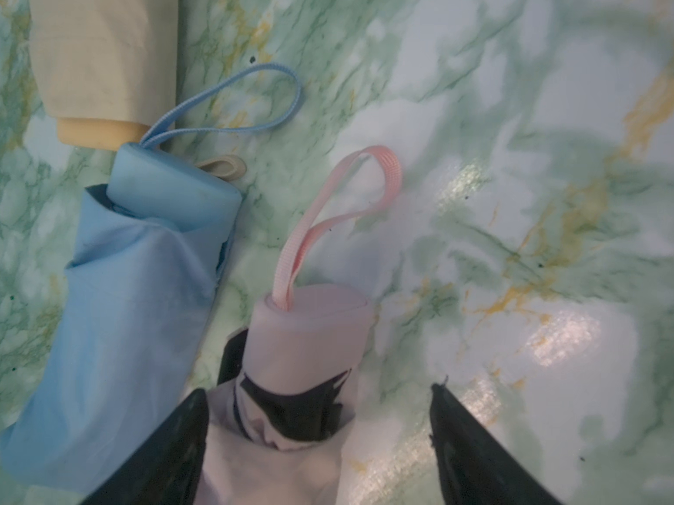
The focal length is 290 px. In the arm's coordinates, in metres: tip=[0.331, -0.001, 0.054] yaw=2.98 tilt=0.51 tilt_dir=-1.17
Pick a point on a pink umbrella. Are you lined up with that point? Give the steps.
Pink umbrella: at (309, 340)
Where the gripper would land: (313, 404)
Error right in the image ≈ 0.001 m
Error up in the image ≈ 0.023 m
Image right, in the arm's axes = (cos(yaw), sin(yaw)) = (cos(2.98), sin(2.98)) = (-0.987, 0.161)
Image up, in the arm's axes = (-sin(yaw), cos(yaw)) = (-0.161, -0.987)
Move = error right × image right + error up × image up = 0.001 × (-0.987, 0.161) + 0.023 × (-0.161, -0.987) = (-0.005, -0.023) m
Target = tip + move = (0.331, -0.001) + (-0.005, -0.023) = (0.326, -0.024) m
Length of the move = √((-0.005)² + (-0.023)²) = 0.024 m
Lined up (within 0.02 m)? 0.024 ≥ 0.02, so no
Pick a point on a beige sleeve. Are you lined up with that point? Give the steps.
Beige sleeve: at (103, 50)
Where the gripper would land: (313, 404)
Error right in the image ≈ -0.093 m
Error up in the image ≈ 0.124 m
Image right, in the arm's axes = (cos(yaw), sin(yaw)) = (cos(2.98), sin(2.98)) = (-0.987, 0.161)
Image up, in the arm's axes = (-sin(yaw), cos(yaw)) = (-0.161, -0.987)
Move = error right × image right + error up × image up = -0.093 × (-0.987, 0.161) + 0.124 × (-0.161, -0.987) = (0.072, -0.137) m
Target = tip + move = (0.331, -0.001) + (0.072, -0.137) = (0.403, -0.138) m
Length of the move = √(0.072² + (-0.137)²) = 0.155 m
Lined up (within 0.02 m)? 0.155 ≥ 0.02, so no
